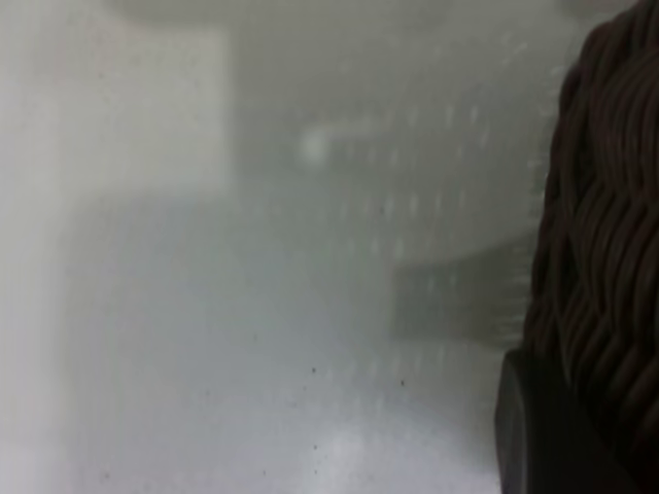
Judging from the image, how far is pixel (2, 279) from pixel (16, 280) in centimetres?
0.4 cm
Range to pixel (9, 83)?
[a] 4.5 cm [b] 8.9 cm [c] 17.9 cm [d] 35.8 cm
[c] 17.9 cm
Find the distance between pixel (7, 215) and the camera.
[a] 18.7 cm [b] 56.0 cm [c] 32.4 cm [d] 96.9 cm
[a] 18.7 cm
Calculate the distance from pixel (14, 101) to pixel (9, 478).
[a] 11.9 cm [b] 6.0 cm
[a] 11.9 cm
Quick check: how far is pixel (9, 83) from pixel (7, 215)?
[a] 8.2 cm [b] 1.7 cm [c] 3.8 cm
[c] 3.8 cm
